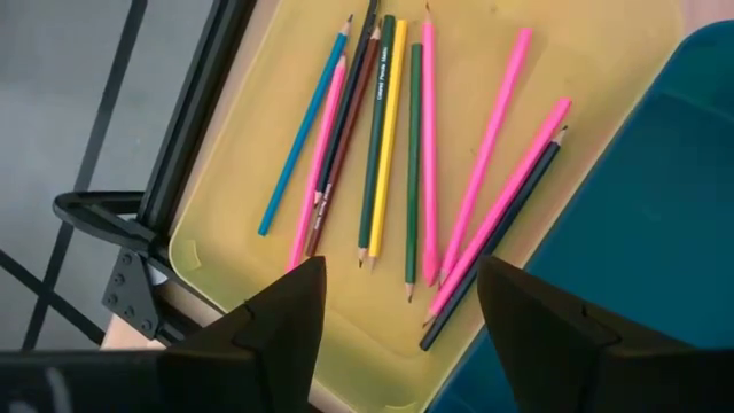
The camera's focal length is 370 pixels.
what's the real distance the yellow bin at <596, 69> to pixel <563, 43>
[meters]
Roughly 0.026 m
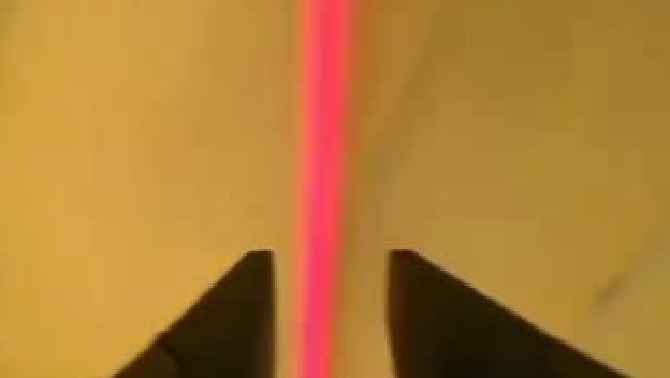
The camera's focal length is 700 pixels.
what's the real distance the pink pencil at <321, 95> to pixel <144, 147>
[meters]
Roughly 0.048 m
